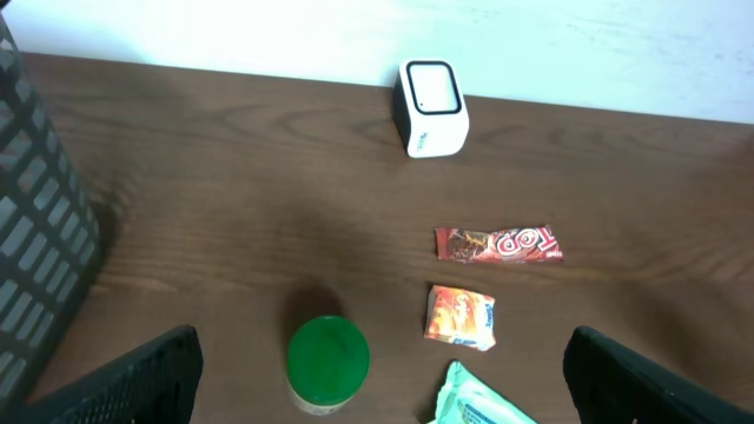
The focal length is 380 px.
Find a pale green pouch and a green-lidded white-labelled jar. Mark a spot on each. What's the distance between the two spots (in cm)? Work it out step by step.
Pale green pouch: at (469, 404), depth ≈ 35.4 cm
Green-lidded white-labelled jar: at (328, 349), depth ≈ 30.2 cm
Offset in the image plane ≈ 14.3 cm
Depth offset = 35.4 − 30.2 = 5.2 cm
Straight-line distance = √(offset in the image plane² + depth offset²) = √(14.3² + 5.2²) = 15.2 cm
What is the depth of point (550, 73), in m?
0.64
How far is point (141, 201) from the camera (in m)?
0.43
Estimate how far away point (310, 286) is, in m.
0.41
